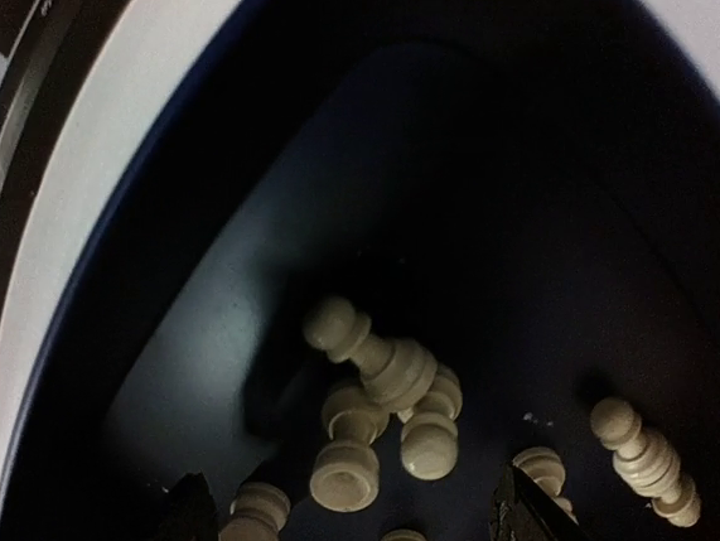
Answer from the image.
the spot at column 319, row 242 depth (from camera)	94 millimeters.
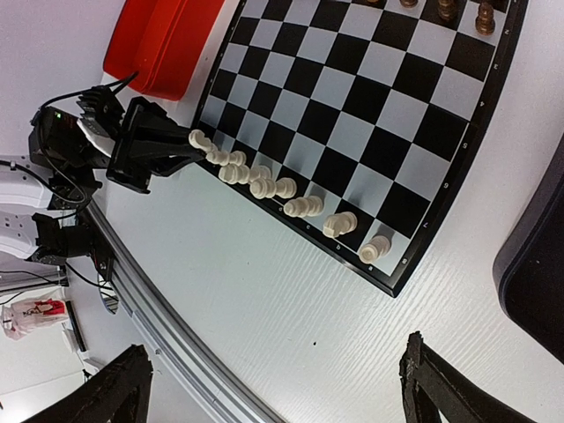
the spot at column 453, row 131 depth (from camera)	183 millimeters.
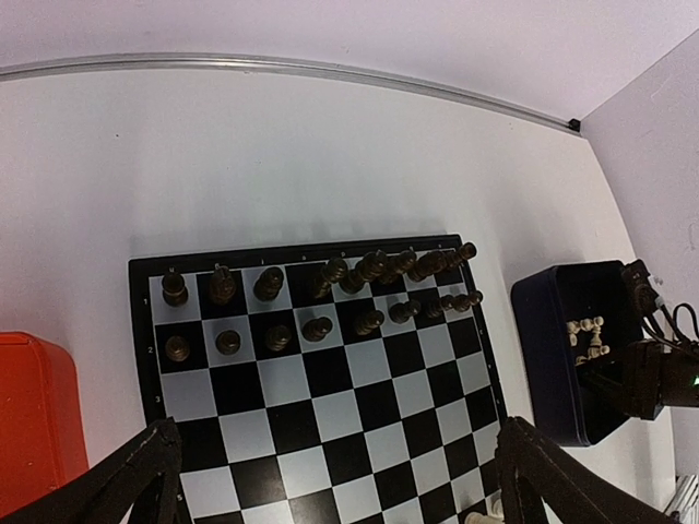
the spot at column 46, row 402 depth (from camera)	142 millimeters.
